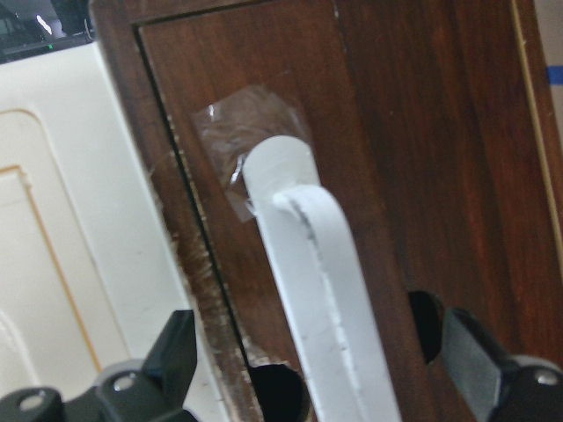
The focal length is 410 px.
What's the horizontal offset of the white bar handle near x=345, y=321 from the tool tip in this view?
Roughly 0.8 cm right for the white bar handle near x=345, y=321.
